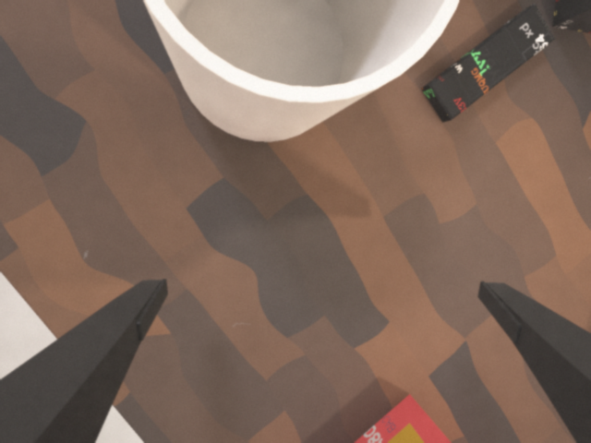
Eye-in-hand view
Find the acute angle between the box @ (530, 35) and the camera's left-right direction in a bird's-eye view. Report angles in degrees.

37 deg

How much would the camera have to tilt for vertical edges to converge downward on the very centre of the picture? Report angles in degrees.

11 deg

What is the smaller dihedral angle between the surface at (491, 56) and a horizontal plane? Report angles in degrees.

0 deg

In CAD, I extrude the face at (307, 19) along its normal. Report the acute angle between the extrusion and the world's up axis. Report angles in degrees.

0 deg

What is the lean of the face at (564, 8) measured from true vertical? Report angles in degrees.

0 deg

